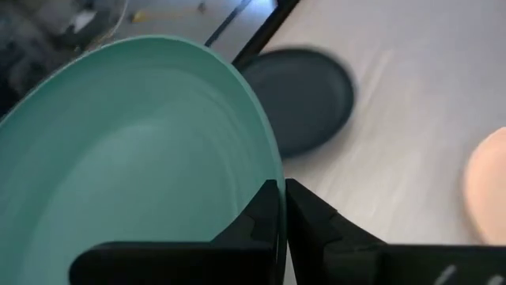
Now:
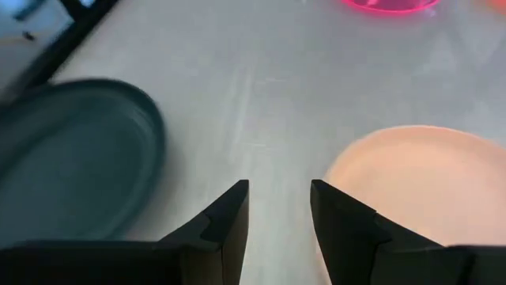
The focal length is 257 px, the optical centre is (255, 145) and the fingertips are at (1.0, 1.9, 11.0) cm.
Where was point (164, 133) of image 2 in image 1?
[352, 89]
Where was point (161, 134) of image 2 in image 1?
[351, 89]
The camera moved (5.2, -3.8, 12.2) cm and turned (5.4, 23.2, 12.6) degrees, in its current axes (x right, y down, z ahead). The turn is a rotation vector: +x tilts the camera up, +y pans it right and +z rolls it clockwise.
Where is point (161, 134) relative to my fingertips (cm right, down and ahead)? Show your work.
In image 1: (351, 89)
Lens distortion: small
Corrected for the turn = (351, 89) rotated by (-5.4, -23.2, -12.6) degrees = (232, 109)
Parallax in x = 232 − 161 = 71 px
Pixels from centre = 232 − 255 = -23 px
Depth = (focal length × move right − pixels from centre × move ahead) ÷ parallax = (257 × 5.2 − (-23) × 12.2) ÷ 71 = (1336.4 − (-280.6)) ÷ 71 = 1617 ÷ 71 = 22.8 cm
Right of the camera = (x − centre x) × depth ÷ focal length = (161 − 255) × 22.8 ÷ 257 = -8.3 cm
Down from the camera = (y − centre y) × depth ÷ focal length = (134 − 145) × 22.8 ÷ 257 = -1.0 cm
Offset = (right, down, depth) − fingertips = (-8.3, -1.0, 22.8) − (1.0, 1.9, 11.0) = (-9.3, -2.9, 11.8) cm
Is that point where the fingertips would close? no
